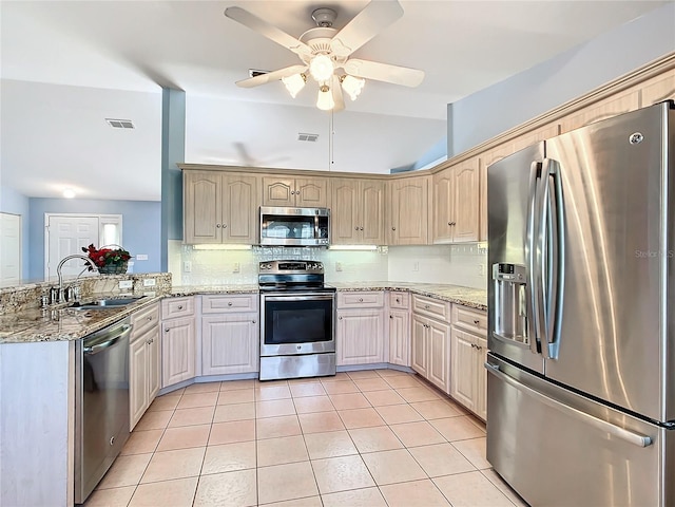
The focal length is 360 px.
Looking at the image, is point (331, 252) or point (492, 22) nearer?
point (492, 22)

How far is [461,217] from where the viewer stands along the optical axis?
3256 millimetres

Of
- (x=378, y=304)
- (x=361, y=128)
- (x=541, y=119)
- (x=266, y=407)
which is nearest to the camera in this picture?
(x=541, y=119)

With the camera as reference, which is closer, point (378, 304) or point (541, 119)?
point (541, 119)

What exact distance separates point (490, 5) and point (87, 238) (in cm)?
860

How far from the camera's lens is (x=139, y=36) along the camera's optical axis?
2.64m

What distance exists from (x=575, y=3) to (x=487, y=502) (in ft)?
9.52

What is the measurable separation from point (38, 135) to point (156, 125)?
190 centimetres

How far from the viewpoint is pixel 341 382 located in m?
3.39

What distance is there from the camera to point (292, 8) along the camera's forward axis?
228 cm

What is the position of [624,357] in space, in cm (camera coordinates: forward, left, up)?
(129, -104, -38)

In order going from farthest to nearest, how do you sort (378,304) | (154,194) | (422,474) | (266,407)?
(154,194) > (378,304) > (266,407) > (422,474)

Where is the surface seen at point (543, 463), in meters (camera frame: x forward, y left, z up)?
(1.61, -0.93, -0.95)

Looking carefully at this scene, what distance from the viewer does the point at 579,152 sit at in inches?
56.9

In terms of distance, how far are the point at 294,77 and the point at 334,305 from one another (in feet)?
6.95

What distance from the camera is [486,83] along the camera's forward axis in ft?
10.9

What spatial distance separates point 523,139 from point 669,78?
98 cm

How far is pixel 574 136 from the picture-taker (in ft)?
4.81

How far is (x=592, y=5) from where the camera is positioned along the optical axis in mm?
2203

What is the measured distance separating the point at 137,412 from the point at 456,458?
6.86 feet

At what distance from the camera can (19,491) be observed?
4.98 ft

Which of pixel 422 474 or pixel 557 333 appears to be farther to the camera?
pixel 422 474

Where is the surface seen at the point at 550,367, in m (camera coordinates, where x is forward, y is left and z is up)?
(1.58, -0.95, -0.50)
